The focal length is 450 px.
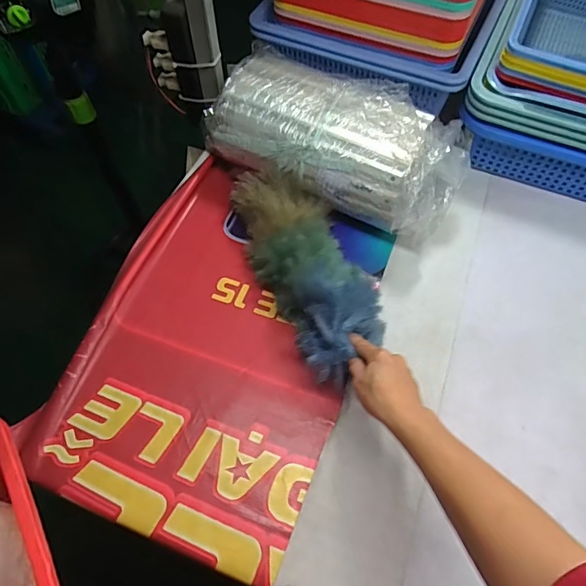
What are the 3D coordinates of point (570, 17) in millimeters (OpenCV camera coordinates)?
(482, -478, 788)

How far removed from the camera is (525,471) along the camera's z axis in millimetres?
554

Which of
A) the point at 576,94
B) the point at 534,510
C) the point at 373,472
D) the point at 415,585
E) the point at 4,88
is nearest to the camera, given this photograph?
the point at 534,510

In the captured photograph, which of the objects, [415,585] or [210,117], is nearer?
[415,585]

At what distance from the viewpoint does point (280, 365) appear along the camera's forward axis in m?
0.601

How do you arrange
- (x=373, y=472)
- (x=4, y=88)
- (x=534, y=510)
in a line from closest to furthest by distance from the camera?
(x=534, y=510) → (x=373, y=472) → (x=4, y=88)

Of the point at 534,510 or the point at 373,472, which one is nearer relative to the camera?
the point at 534,510

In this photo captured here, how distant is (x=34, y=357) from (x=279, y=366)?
1.850 m

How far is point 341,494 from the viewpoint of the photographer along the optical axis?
0.528m

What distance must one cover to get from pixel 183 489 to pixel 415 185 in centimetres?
48.2

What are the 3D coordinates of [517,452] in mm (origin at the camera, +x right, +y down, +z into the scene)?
(278, 198, 562)

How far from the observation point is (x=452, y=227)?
72.1 centimetres

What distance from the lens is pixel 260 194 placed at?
672 millimetres

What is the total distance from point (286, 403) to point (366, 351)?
13.4 centimetres

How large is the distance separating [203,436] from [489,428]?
361mm

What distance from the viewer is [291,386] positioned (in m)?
0.589

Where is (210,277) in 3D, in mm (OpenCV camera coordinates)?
(-124, -23, 679)

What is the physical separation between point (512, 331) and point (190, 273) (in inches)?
18.55

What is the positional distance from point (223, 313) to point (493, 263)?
42.4cm

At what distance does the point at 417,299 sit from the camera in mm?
657

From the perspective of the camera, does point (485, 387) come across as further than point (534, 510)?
Yes

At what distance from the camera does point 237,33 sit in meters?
0.757

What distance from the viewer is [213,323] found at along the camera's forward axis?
64.2 cm
